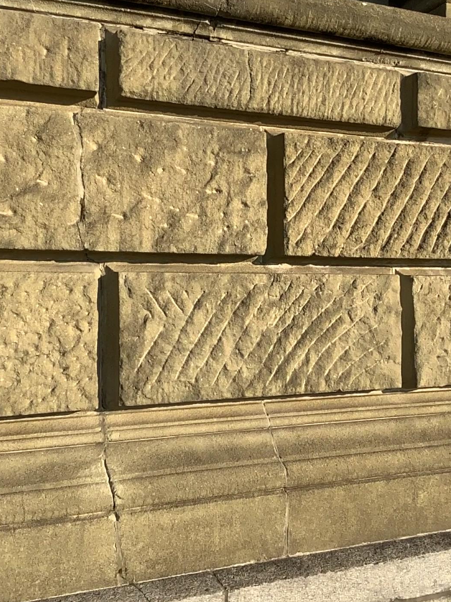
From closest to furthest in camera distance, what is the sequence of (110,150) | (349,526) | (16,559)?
1. (16,559)
2. (110,150)
3. (349,526)

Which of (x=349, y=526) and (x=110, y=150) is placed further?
(x=349, y=526)

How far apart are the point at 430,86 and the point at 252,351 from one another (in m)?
1.26

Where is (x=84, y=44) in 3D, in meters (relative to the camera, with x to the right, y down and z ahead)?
(-0.45, -0.81, 2.18)

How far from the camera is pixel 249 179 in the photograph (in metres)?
2.39

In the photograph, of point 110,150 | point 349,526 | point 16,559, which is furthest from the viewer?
point 349,526

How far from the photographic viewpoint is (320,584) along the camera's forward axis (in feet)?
7.34

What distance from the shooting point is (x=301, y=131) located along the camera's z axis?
2.46m

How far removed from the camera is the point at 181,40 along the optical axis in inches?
90.8

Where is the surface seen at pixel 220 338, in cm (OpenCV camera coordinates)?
(-2, 13, 237)

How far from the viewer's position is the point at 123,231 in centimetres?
223

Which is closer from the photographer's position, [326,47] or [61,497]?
[61,497]

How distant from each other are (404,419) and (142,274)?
116cm

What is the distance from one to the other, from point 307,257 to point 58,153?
3.13 feet

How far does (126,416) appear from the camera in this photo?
229 centimetres

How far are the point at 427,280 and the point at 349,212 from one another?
1.47ft

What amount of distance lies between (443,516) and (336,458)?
0.52 metres

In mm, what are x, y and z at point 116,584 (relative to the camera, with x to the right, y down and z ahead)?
(-329, 859, 2111)

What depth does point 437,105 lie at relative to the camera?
2676mm

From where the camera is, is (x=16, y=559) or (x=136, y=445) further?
(x=136, y=445)

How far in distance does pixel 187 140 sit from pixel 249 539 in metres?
1.34

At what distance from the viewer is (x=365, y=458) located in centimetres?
251

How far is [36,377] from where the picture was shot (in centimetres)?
215
